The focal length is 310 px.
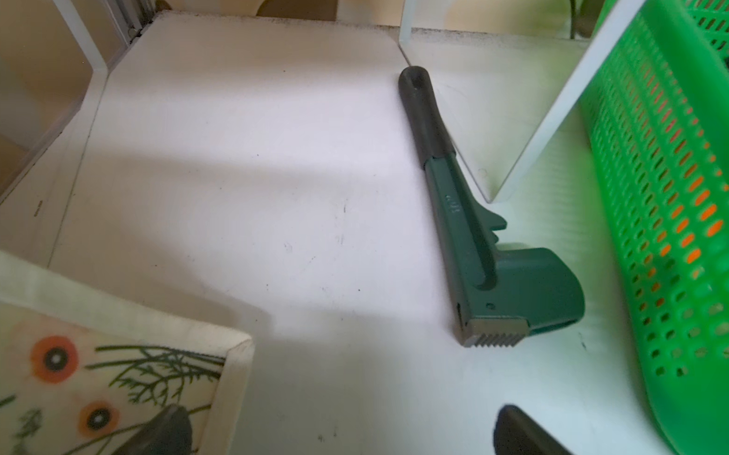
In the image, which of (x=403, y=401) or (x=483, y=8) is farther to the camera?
(x=483, y=8)

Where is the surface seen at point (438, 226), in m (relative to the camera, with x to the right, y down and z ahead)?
(0.045, 0.000, 0.195)

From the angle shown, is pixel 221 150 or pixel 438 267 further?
pixel 221 150

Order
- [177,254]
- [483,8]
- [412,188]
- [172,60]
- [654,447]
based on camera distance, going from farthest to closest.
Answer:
[483,8]
[172,60]
[412,188]
[177,254]
[654,447]

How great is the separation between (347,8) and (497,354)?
1.190 ft

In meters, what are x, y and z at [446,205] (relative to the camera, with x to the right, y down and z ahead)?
(0.049, -0.012, 0.194)

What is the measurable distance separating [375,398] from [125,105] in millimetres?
290

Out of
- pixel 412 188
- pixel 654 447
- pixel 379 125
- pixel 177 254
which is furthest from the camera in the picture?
pixel 379 125

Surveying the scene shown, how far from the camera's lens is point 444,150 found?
0.713ft

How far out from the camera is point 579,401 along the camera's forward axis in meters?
0.146

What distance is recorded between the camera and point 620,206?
191 mm

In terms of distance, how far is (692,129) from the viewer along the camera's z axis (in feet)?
0.485

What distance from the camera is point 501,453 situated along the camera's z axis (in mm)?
90

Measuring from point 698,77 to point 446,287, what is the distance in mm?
136

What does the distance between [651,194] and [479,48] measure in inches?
8.65

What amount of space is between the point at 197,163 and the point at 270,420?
0.172 m

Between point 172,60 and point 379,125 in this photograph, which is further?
point 172,60

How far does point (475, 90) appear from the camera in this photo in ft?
0.924

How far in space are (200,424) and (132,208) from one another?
0.138 m

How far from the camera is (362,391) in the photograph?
5.69 inches

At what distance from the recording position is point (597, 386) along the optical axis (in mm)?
151

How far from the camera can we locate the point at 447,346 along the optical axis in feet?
0.511

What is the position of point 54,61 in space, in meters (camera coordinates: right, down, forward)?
(-0.247, -0.123, 0.238)
